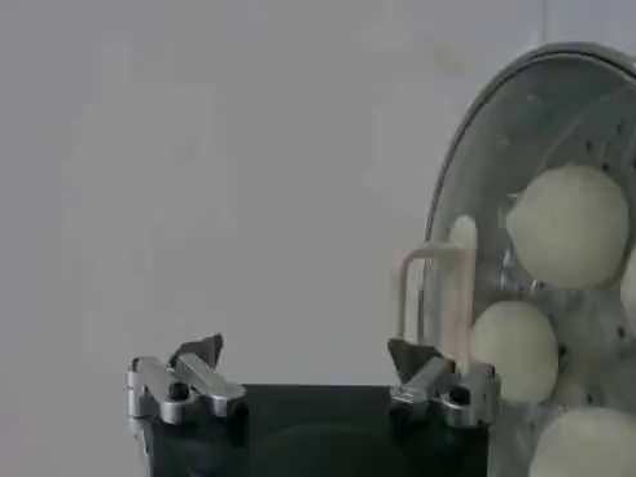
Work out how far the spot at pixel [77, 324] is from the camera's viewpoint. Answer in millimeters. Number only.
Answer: 537
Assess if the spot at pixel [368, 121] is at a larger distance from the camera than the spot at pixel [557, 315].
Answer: Yes
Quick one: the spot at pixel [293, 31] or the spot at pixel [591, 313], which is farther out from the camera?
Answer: spot at pixel [293, 31]
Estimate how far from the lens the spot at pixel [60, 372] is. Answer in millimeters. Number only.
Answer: 532
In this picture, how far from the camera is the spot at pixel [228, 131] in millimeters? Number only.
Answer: 564
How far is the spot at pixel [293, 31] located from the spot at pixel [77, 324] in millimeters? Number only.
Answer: 487
